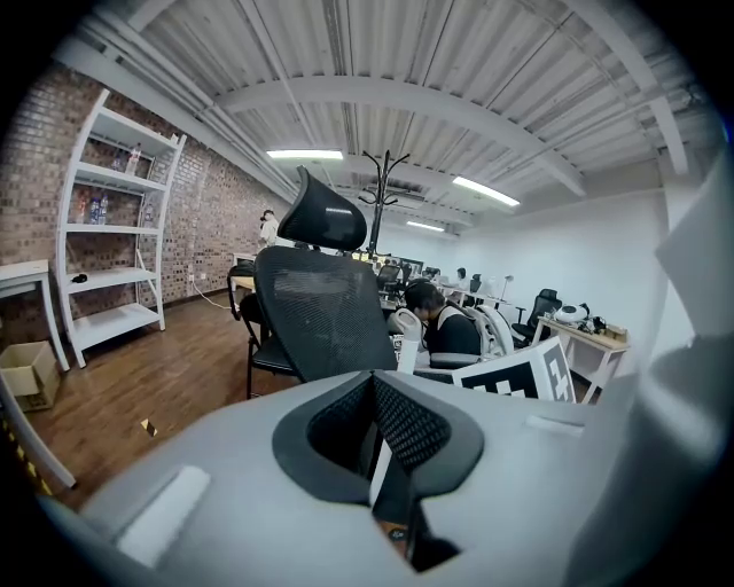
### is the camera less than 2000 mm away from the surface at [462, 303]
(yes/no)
no

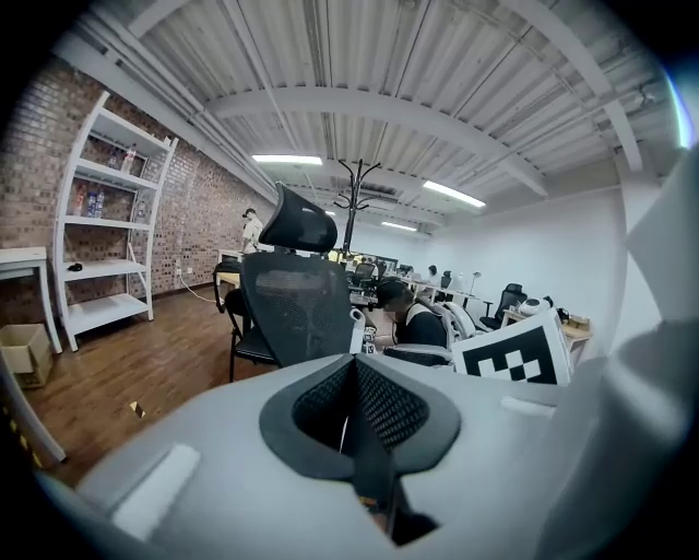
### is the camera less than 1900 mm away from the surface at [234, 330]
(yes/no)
yes

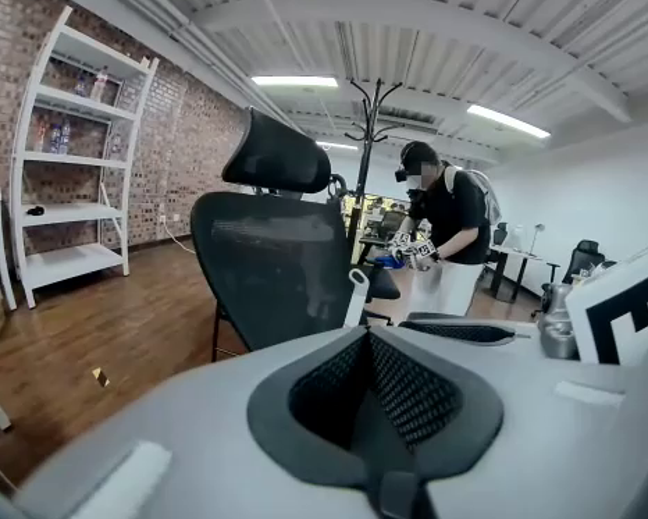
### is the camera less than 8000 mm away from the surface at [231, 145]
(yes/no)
yes

